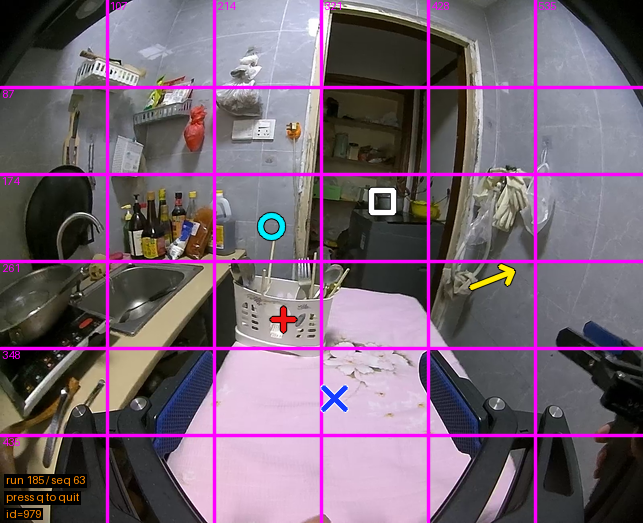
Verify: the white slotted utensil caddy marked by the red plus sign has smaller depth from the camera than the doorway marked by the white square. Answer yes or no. yes
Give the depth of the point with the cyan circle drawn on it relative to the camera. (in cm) In this image, the depth of the point with the cyan circle drawn on it is roughly 97.4cm.
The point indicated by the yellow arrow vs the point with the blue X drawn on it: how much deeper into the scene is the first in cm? The depth of the point indicated by the yellow arrow minus the depth of the point with the blue X drawn on it comes out to 37.2cm.
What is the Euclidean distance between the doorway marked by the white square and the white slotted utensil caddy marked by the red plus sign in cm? The segment joining the doorway marked by the white square and the white slotted utensil caddy marked by the red plus sign has a length of 140.8cm.
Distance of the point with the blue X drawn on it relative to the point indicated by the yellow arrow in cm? The point indicated by the yellow arrow and the point with the blue X drawn on it are 85.3cm apart.
